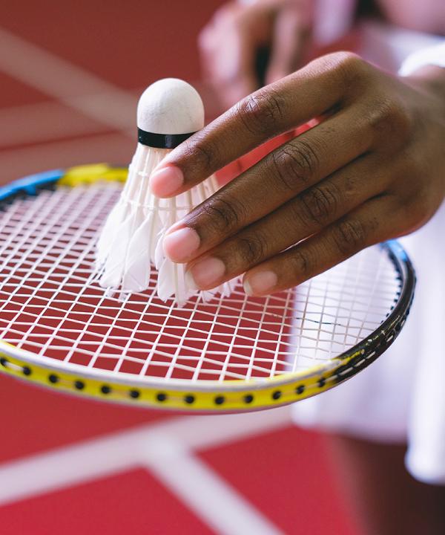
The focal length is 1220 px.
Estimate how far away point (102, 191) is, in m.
0.62
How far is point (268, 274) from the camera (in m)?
0.45
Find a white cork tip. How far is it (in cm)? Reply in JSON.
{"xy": [170, 108], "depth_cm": 46.6}
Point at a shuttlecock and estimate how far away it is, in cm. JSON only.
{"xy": [147, 209], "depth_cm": 50.3}
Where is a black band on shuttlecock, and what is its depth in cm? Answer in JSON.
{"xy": [162, 139], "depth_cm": 47.2}
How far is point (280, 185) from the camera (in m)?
0.45
